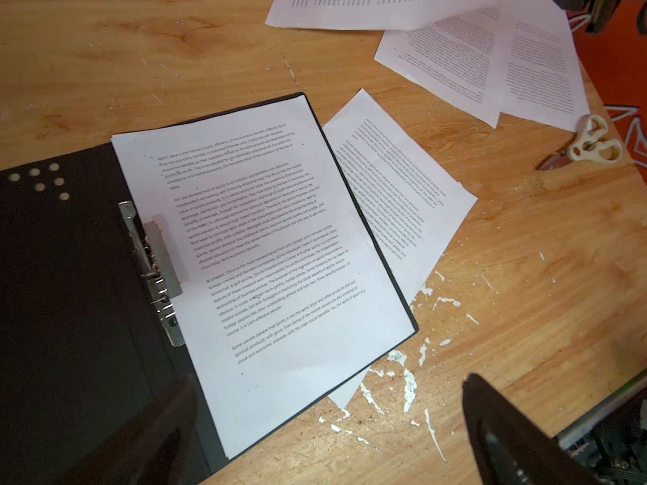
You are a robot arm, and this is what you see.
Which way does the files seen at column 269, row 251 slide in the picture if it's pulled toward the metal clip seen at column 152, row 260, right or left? left
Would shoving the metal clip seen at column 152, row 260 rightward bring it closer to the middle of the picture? yes
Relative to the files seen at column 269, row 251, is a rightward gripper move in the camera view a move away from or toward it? away from
